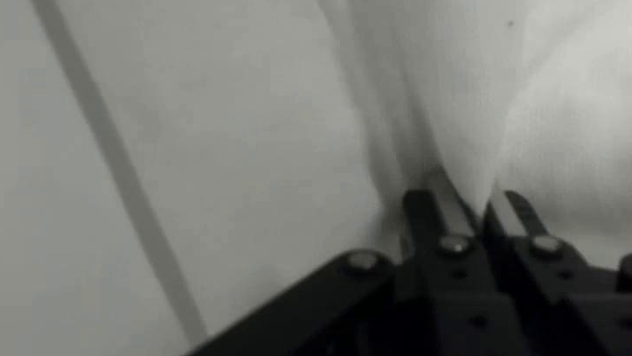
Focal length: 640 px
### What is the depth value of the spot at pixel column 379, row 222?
Maybe 17.0 cm.

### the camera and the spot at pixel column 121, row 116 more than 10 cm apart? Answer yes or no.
yes

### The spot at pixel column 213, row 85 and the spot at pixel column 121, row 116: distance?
2.6 cm

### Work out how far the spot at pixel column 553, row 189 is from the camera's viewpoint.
Approximately 16.3 cm.

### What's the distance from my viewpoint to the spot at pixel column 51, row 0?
Its depth is about 16.3 cm.

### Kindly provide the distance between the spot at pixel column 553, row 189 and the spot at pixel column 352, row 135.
My estimate is 5.4 cm.

